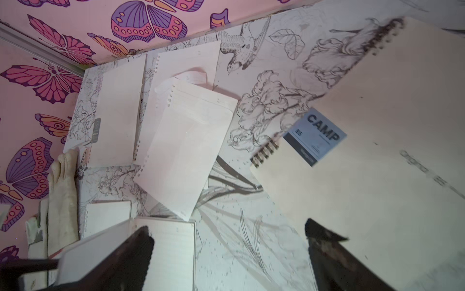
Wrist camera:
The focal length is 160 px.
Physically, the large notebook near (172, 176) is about 21.8cm in length.
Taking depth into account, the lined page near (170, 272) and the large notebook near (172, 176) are 14.9cm apart.
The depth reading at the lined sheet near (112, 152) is 39.6cm.
